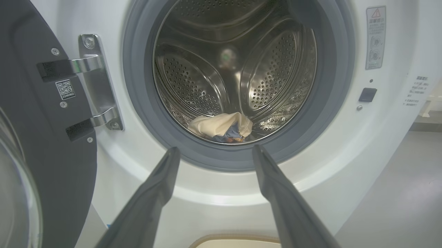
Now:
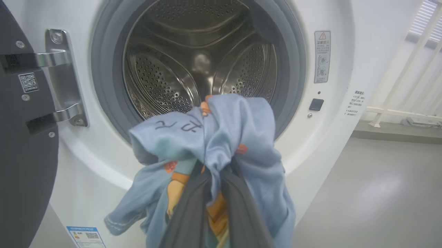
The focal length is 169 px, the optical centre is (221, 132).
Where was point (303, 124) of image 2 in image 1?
[350, 118]
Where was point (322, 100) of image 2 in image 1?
[374, 90]
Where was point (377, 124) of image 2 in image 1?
[426, 114]
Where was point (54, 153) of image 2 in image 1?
[93, 157]
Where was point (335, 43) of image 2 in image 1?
[392, 21]
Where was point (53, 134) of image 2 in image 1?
[91, 139]
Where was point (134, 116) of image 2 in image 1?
[166, 117]
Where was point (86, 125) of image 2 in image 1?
[121, 129]
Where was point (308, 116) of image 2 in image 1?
[357, 109]
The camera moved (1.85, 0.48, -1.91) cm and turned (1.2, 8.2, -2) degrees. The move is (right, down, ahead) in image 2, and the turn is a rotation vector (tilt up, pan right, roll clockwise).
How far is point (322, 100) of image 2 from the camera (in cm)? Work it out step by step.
In image 1: (374, 90)
Lens distortion: too large to triangulate
Depth by eye ≈ 30.9 cm
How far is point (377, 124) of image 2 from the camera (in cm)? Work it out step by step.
In image 1: (426, 114)
Lens distortion: too large to triangulate
Depth by eye ≈ 152.5 cm
